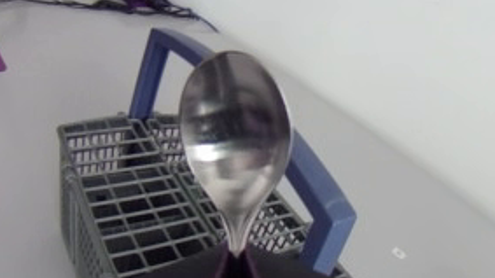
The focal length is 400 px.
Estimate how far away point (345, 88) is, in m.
0.803
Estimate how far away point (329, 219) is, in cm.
15.7
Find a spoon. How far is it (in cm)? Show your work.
Location: (235, 123)
Endpoints: (192, 171), (292, 124)
Apparent span = sqrt((292 - 192)^2 + (171 - 124)^2) = 110 px
True span ≈ 2.6 cm
Distance = focal length * true span / apparent span = 400 * 2.6 / 110 = 9.5 cm
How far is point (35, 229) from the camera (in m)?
0.347
